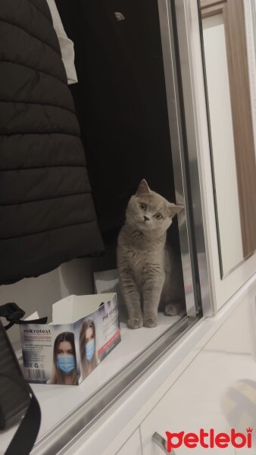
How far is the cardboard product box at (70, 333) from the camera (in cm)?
64.6
